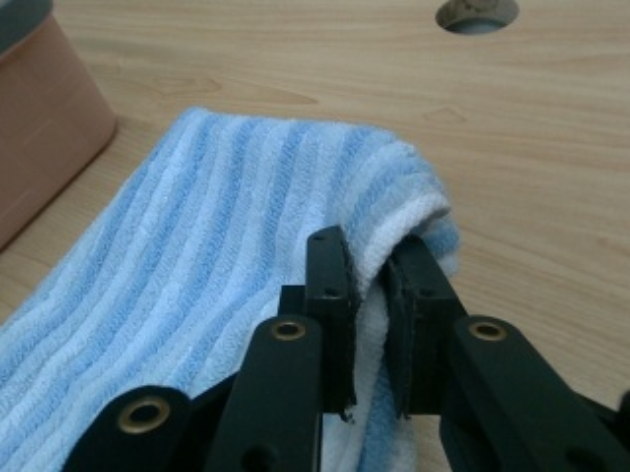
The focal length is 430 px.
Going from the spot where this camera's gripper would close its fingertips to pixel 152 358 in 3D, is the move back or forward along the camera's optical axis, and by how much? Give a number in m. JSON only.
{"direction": "forward", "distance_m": 0.044}

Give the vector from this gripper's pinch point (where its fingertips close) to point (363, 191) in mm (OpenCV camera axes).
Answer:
(2, -18, 4)

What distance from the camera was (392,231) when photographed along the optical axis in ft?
0.314

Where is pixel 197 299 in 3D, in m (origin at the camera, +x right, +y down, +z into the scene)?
(-0.045, 0.025, 0.166)

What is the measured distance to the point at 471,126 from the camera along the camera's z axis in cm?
20.8

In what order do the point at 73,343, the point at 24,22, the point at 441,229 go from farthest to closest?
the point at 24,22 → the point at 73,343 → the point at 441,229

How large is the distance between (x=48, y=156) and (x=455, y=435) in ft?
0.805

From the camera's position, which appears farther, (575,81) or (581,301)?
(575,81)

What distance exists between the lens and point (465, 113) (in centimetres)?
21.5

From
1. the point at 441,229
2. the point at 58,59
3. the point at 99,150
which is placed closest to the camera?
the point at 441,229

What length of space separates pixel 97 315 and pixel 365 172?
12.3 cm

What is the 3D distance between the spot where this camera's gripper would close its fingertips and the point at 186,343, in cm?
8.0

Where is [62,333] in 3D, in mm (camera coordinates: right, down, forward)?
(-100, 39, 171)

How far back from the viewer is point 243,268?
0.164m

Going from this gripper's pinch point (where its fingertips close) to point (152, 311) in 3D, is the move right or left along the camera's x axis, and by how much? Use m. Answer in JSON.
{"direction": "left", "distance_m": 0.074}

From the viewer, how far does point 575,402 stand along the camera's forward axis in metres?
0.053

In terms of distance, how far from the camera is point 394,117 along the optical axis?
22.5cm

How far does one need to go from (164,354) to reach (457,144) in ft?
0.518

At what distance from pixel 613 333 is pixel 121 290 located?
0.181 metres

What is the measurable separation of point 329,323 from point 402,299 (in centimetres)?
1.5

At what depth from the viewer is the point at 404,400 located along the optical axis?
0.078 metres

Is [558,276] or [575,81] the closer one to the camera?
[558,276]

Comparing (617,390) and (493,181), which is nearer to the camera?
(617,390)

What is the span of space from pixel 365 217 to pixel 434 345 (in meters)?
0.040

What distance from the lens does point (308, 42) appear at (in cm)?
28.7

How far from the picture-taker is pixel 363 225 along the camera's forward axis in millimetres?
104

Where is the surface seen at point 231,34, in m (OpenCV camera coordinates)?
(-0.062, -0.149, 0.316)
